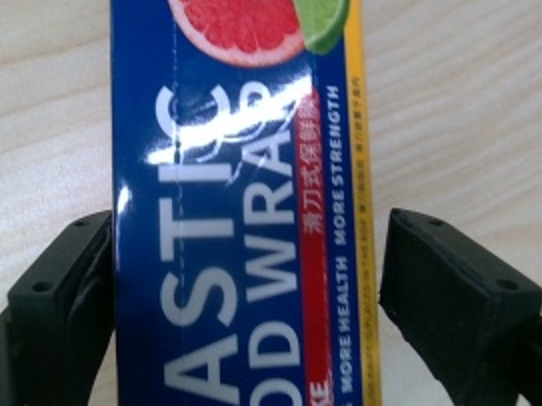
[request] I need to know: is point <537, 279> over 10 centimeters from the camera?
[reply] Yep
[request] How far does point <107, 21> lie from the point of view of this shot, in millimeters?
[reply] 129 millimeters
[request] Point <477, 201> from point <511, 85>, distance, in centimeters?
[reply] 4.4 centimeters
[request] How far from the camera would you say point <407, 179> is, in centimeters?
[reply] 15.4 centimeters
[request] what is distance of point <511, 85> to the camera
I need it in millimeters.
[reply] 168 millimeters
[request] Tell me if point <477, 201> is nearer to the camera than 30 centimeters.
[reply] Yep
